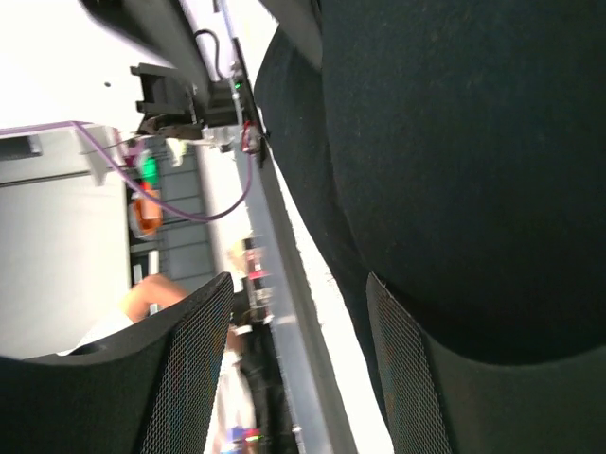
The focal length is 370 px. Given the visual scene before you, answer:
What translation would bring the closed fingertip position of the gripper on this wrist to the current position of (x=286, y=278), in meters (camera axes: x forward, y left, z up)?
(0.328, 0.020, -0.041)

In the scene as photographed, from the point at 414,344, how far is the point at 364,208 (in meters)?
0.064

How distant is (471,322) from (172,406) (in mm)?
80

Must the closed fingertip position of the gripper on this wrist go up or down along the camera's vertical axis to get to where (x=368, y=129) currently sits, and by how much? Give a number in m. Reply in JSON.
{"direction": "up", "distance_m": 0.055}

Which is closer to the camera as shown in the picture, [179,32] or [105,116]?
[179,32]

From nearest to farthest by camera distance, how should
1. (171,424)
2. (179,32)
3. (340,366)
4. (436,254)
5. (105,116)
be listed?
(171,424), (436,254), (179,32), (340,366), (105,116)

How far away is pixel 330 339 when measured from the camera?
30.2 cm

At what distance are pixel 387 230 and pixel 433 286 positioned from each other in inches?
1.02

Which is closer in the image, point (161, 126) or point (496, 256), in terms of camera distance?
point (496, 256)

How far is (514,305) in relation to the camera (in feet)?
0.304

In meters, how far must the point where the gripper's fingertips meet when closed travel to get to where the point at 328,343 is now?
0.185

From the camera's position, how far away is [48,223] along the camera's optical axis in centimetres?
236.2

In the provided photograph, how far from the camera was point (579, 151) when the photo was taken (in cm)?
7.2

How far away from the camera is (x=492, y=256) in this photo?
0.096 meters

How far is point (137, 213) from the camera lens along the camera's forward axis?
2.477 m

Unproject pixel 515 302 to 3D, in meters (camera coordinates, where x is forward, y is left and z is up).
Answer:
(0.092, -0.053, -0.018)

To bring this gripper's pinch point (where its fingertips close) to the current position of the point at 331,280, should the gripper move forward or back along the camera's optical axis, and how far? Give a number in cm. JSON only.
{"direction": "forward", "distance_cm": 11.8}

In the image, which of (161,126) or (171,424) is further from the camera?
(161,126)

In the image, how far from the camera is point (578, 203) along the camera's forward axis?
74mm

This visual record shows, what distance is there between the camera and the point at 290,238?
397mm

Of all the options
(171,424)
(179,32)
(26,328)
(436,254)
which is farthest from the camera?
(26,328)

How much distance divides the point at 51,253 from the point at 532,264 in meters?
2.764

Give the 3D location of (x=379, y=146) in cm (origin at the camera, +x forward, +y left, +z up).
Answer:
(12.8, -2.6, 2.9)

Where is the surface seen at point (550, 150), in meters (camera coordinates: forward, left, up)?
(0.078, -0.052, 0.017)

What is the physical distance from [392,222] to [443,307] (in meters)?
0.033

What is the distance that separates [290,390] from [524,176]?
727 mm

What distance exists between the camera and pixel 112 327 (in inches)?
43.44
